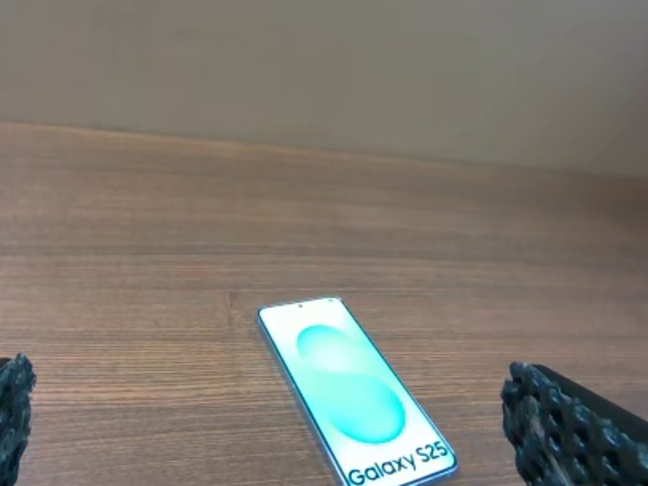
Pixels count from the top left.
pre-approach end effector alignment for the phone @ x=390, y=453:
Right by 0.063 metres, then down by 0.173 metres
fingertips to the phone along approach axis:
0.122 metres
